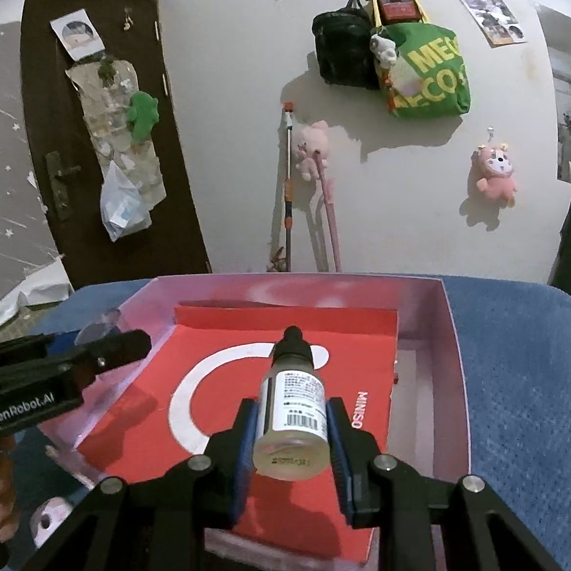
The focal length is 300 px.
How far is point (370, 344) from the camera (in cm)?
27.2
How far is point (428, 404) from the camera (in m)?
0.212
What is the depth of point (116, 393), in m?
0.274
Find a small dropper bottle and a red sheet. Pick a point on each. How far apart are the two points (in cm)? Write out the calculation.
Small dropper bottle: at (290, 442), depth ≈ 9.3 cm
Red sheet: at (133, 444), depth ≈ 21.8 cm
Difference in the image plane ≈ 14.8 cm
Depth difference = 21.8 - 9.3 = 12.5 cm
Straight-line distance = sqrt(difference in the image plane^2 + depth difference^2) = sqrt(14.8^2 + 12.5^2) = 19.4 cm
